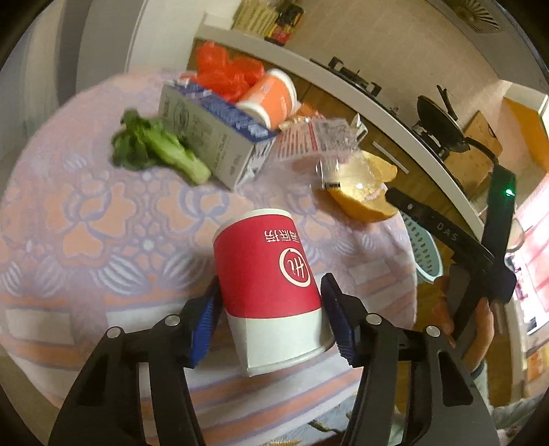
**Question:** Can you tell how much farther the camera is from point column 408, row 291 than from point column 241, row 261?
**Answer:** 12.7 cm

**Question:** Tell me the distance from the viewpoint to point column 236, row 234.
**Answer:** 10.1 cm

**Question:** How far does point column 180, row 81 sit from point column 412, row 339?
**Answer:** 27.9 cm

